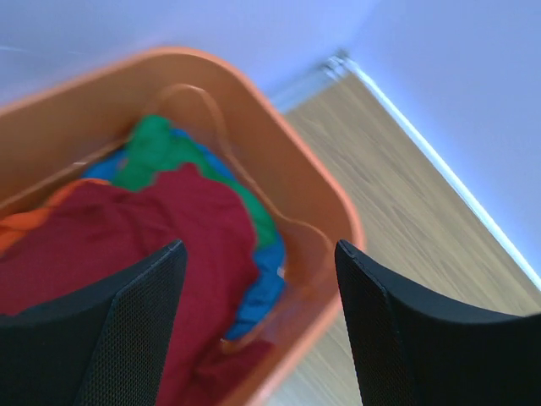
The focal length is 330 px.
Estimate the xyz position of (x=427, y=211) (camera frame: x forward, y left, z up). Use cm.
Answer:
(57.3, -26.9, -0.8)

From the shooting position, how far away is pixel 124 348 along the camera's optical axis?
0.09 m

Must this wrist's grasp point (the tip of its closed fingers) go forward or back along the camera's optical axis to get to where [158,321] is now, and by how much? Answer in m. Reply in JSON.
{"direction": "back", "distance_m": 0.034}

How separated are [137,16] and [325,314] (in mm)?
270

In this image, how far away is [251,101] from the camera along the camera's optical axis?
0.32 meters

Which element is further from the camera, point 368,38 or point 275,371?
point 368,38

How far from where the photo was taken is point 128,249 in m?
0.24

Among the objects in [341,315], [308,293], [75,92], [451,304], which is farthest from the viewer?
[341,315]

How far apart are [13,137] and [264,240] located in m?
0.25

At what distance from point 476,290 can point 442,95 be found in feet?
1.11

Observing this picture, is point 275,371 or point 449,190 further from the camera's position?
point 449,190

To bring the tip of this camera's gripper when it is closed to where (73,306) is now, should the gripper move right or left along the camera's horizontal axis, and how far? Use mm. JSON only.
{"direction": "left", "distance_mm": 40}

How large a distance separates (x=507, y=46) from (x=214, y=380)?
0.56 metres

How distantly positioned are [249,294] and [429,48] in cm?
48.9

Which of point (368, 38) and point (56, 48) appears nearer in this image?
point (56, 48)

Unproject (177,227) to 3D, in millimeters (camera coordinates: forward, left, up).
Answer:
(256, 73, -16)

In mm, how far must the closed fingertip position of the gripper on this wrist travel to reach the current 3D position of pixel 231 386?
158

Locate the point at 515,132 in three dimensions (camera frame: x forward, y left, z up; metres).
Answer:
(0.516, -0.383, 0.118)

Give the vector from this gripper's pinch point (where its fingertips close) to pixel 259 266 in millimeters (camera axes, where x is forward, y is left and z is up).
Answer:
(220, 8, -47)

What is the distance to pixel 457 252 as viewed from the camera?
0.57 meters

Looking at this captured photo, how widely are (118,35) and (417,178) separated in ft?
1.69

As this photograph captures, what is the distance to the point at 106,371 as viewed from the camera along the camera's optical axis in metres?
0.08

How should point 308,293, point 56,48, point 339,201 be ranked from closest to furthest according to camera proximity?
point 56,48 < point 339,201 < point 308,293

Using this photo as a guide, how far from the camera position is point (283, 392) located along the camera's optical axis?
392 mm

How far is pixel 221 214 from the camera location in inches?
11.18

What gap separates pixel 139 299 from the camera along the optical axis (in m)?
0.10

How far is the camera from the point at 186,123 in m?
0.37
